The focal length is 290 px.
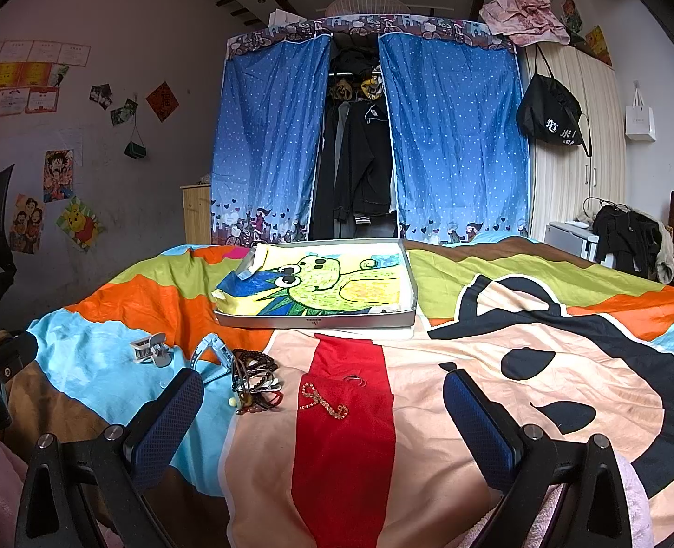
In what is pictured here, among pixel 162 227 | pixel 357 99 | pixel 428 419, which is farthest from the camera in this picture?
pixel 162 227

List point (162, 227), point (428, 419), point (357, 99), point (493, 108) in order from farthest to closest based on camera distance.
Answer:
point (162, 227) > point (357, 99) > point (493, 108) > point (428, 419)

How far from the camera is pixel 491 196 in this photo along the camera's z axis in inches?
43.90

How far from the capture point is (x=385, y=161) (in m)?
1.33

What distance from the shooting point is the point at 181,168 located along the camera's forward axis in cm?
239.2

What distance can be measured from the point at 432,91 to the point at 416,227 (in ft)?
2.22

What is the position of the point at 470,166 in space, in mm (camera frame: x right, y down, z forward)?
(610, -496, 1141)

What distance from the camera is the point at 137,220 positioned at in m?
1.99

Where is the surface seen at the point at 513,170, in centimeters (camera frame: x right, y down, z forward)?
(80.0, -47.3, 105.2)

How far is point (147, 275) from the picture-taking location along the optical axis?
0.62m

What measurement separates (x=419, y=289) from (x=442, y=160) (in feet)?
2.95

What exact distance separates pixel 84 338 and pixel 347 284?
1.749ft

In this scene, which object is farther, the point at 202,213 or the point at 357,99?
the point at 202,213

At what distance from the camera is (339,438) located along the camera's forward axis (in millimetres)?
263

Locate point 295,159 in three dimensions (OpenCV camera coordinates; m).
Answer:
(-0.195, -0.555, 1.299)

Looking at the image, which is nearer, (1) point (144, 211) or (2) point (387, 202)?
(2) point (387, 202)

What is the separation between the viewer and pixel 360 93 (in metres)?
1.25

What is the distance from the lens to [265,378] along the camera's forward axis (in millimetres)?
348

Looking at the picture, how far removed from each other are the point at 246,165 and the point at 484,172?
118.7 cm

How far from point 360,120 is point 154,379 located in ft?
4.42

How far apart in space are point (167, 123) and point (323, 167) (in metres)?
1.94

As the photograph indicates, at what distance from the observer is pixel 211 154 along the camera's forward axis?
2762 millimetres

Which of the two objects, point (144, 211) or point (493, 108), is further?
point (144, 211)
